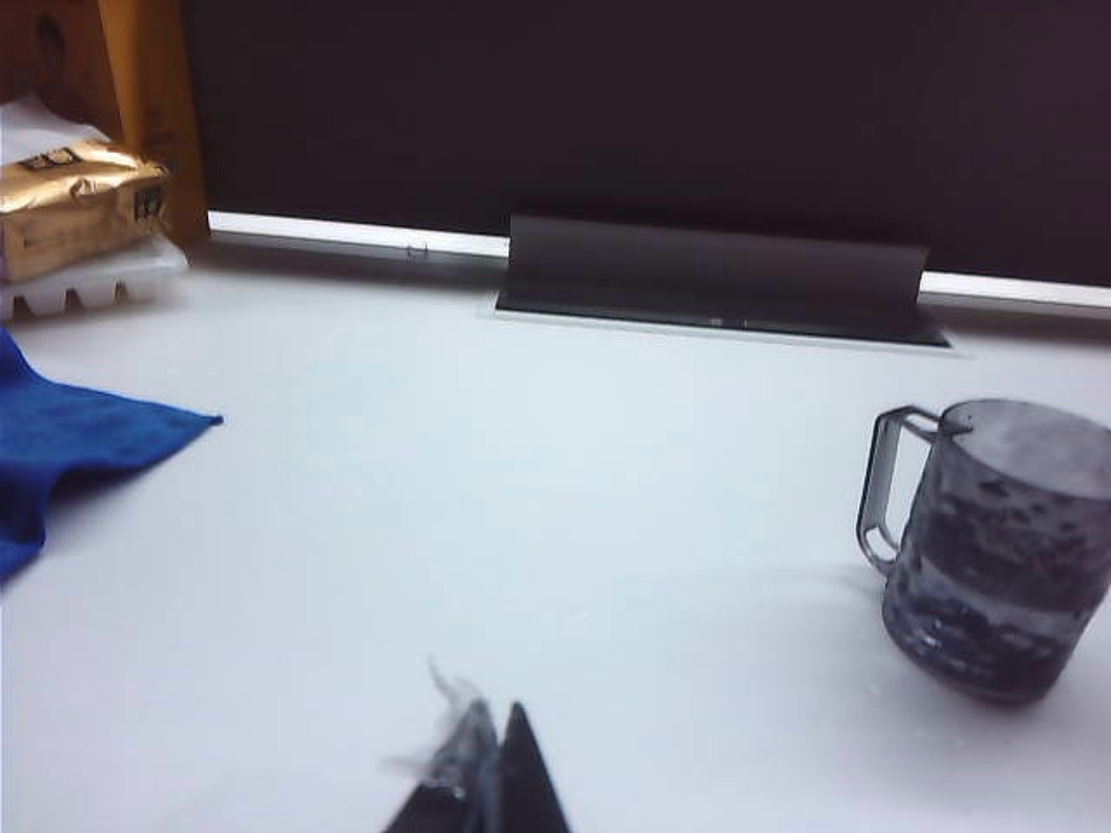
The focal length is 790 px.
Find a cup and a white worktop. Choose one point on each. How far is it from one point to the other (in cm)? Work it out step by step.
Cup: pixel (999, 547), depth ≈ 28.5 cm
White worktop: pixel (523, 504), depth ≈ 41.0 cm
Difference in the image plane ≈ 17.9 cm
Depth difference = 41.0 − 28.5 = 12.5 cm
Straight-line distance = √(difference in the image plane² + depth difference²) = √(17.9² + 12.5²) = 21.8 cm
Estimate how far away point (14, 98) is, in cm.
61.8
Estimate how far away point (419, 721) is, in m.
0.29
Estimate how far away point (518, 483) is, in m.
0.43
